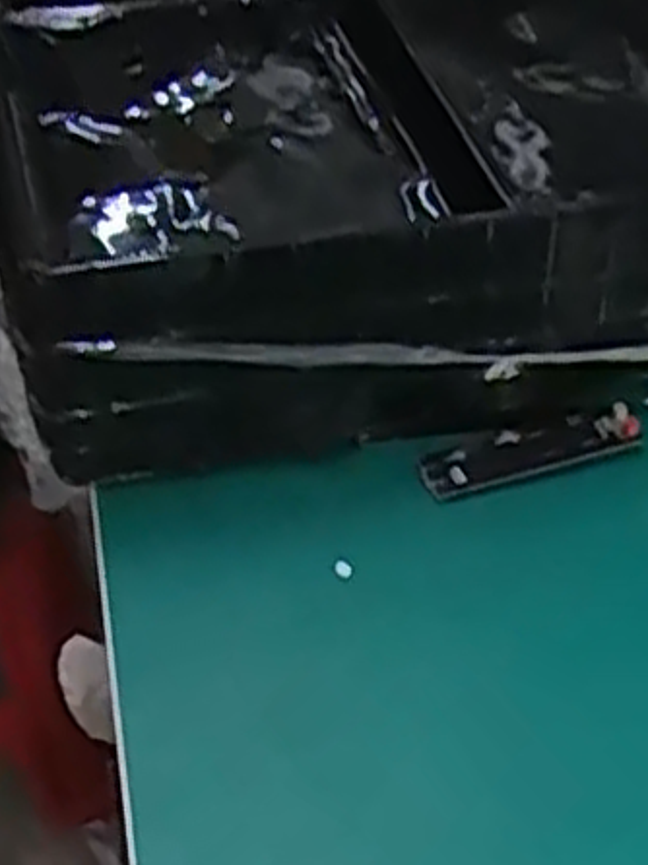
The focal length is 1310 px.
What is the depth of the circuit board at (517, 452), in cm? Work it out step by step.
Endpoints: (421, 481), (640, 421)
True span ≈ 9.3 cm
Apparent span = sqrt((640 - 421)^2 + (481 - 421)^2) = 227 px
Distance = focal length * true span / apparent span = 1310 * 9.3 / 227 = 53.7 cm
